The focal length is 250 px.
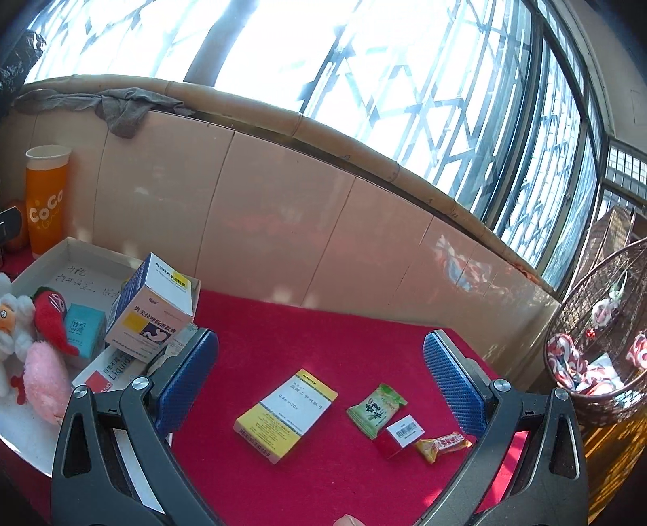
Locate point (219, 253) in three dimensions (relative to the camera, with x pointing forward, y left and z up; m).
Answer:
(0.364, 0.156, 0.016)

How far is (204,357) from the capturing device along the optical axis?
0.304 ft

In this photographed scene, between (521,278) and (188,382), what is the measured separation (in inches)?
42.55

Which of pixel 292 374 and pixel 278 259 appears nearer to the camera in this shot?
pixel 292 374

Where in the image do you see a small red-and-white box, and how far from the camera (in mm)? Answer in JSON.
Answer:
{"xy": [398, 437], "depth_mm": 217}

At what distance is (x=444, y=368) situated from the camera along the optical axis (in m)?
0.09

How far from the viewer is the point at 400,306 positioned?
0.54 metres

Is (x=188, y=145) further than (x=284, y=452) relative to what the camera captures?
Yes

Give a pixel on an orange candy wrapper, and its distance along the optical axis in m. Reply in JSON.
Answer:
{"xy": [443, 443], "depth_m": 0.228}

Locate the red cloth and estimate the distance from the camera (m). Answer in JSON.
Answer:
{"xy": [356, 336], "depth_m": 0.435}

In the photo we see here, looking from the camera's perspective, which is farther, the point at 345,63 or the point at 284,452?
the point at 345,63

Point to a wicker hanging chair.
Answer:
(599,344)

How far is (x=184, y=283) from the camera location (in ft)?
0.66

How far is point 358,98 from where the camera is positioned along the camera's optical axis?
0.52m

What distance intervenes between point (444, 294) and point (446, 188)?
370mm

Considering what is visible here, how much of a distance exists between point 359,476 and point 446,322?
1.861 feet

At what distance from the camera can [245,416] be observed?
0.646ft

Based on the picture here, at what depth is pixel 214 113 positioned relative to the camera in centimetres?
29.5

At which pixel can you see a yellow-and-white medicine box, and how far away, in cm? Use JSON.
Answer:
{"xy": [287, 413], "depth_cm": 21.9}

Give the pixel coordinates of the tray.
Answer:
(24,429)

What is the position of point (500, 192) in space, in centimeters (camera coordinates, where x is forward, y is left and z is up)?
(63.7, -59.0, 23.4)

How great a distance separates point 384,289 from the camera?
1.646 feet

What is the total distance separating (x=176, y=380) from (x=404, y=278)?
494mm
